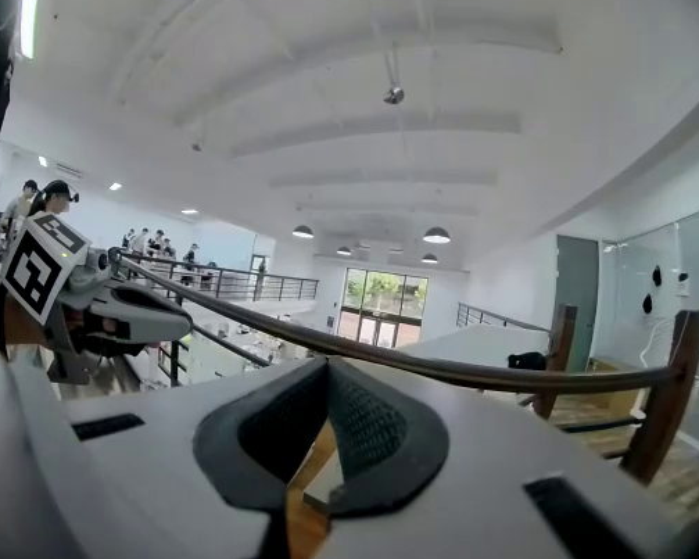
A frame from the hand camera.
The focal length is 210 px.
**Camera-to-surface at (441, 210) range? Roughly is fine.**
543 cm

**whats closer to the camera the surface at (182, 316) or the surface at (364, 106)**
the surface at (182, 316)

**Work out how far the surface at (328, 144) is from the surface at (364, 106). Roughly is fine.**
130 cm

